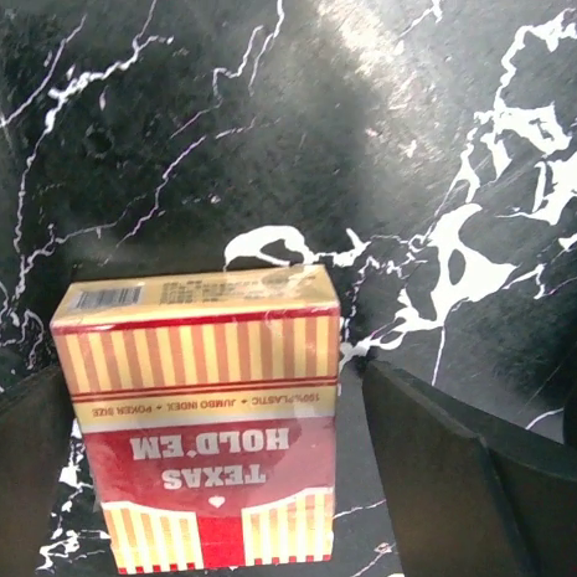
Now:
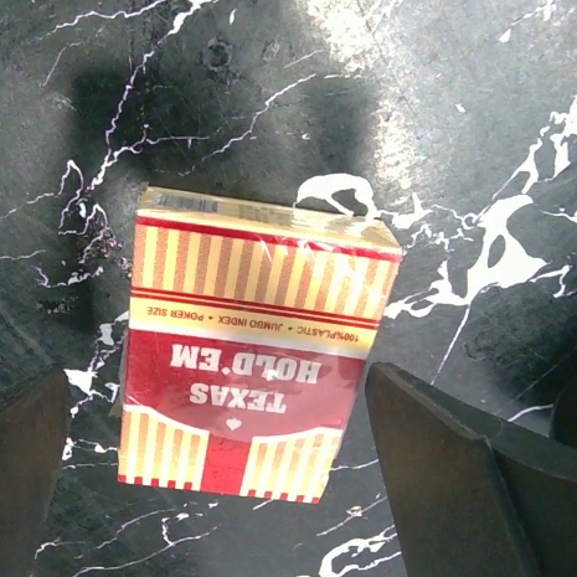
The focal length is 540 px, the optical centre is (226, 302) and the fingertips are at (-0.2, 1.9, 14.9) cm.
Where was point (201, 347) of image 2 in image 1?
[159, 436]
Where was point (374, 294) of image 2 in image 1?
[320, 351]
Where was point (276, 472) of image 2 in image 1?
[276, 538]
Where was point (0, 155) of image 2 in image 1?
out of view
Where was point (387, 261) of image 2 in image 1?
[325, 316]
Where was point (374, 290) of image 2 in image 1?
[319, 348]
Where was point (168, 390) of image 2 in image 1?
[139, 482]
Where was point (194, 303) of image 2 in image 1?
[137, 397]
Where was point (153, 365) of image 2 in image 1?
[116, 462]
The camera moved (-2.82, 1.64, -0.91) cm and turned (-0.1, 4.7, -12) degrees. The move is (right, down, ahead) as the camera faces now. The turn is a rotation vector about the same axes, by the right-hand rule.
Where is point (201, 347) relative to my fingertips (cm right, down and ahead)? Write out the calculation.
In image 1: (159, 436)
Lens distortion: small
Without the rotation = (159, 436) rotated by (0.1, -4.7, 12) degrees = (87, 415)
Parallax in x = 87 − 201 = -114 px
Pixels from centre = 87 − 226 = -139 px
Depth = (focal length × move right − pixels from centre × move ahead) / parallax = (540 × (-2.82) − (-139) × (-0.91)) / (-114) = (-1522.8 − 126.49) / (-114) = -1649.29 / (-114) = 14.5 cm
Right of the camera = (x − centre x) × depth / focal length = (201 − 226) × 14.5 / 540 = -0.7 cm
Down from the camera = (y − centre y) × depth / focal length = (347 − 302) × 14.5 / 540 = 1.2 cm
From the fingertips = (right, down, depth) − fingertips = (-0.7, 1.2, 14.5) − (-0.2, 1.9, 14.9) = (-0.5, -0.7, -0.4) cm
Between the fingers? yes
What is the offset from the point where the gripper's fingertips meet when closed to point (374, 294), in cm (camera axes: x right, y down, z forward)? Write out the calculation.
In image 1: (320, 351)
Lens distortion: small
Without the rotation = (320, 351) rotated by (0.1, -4.7, 12) degrees = (263, 363)
Parallax in x = 263 − 374 = -111 px
Pixels from centre = 263 − 226 = 37 px
Depth = (focal length × move right − pixels from centre × move ahead) / parallax = (540 × (-2.82) − 37 × (-0.91)) / (-111) = (-1522.8 − (-33.67)) / (-111) = -1489.13 / (-111) = 13.4 cm
Right of the camera = (x − centre x) × depth / focal length = (374 − 226) × 13.4 / 540 = 3.7 cm
Down from the camera = (y − centre y) × depth / focal length = (294 − 302) × 13.4 / 540 = -0.2 cm
From the fingertips = (right, down, depth) − fingertips = (3.7, -0.2, 13.4) − (-0.2, 1.9, 14.9) = (3.9, -2.1, -1.5) cm
Between the fingers? no
